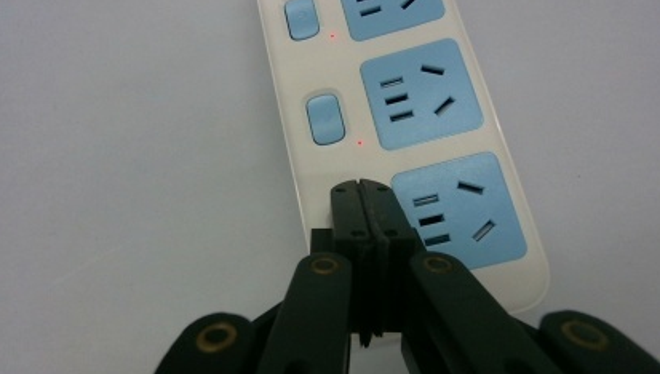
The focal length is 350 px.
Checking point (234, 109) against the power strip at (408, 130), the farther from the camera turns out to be point (234, 109).
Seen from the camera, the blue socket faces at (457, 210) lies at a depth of 107 millimetres.
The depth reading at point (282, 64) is 127 millimetres.
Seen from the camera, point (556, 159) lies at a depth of 135 millimetres.
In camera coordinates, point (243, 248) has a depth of 146 millimetres.
